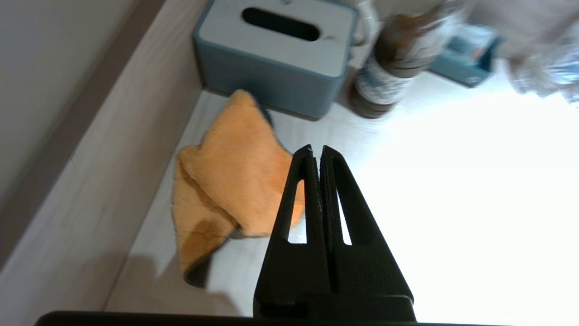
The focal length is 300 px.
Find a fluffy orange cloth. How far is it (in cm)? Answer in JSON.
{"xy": [232, 169], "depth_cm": 28.5}
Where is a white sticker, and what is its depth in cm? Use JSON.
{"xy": [381, 86], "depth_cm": 34.2}
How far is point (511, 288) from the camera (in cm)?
34.8
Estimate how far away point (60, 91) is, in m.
0.179
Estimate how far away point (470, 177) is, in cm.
39.3
